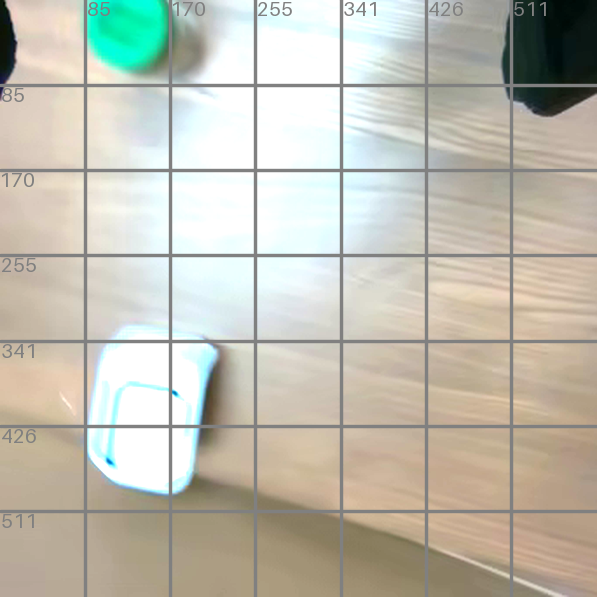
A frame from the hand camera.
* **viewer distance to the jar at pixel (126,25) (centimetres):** 42.3
